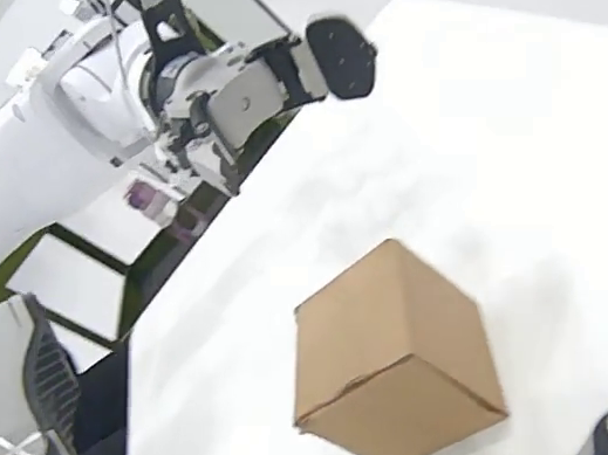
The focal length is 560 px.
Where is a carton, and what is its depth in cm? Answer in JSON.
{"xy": [396, 360], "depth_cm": 25.8}
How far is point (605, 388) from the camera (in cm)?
26.3
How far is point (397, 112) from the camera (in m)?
0.54
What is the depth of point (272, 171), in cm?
70.4
